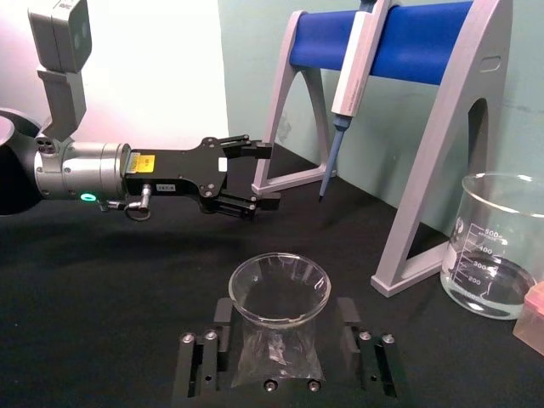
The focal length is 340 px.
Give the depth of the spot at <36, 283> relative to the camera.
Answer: Approx. 14.6 inches.
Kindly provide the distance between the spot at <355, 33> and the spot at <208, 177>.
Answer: Approx. 8.2 inches.
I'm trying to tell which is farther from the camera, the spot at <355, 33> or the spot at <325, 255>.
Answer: The spot at <325, 255>.
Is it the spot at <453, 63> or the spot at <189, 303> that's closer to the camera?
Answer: The spot at <453, 63>.
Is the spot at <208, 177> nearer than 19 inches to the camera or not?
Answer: Yes.
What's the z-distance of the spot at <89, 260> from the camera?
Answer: Approx. 16.0 inches.
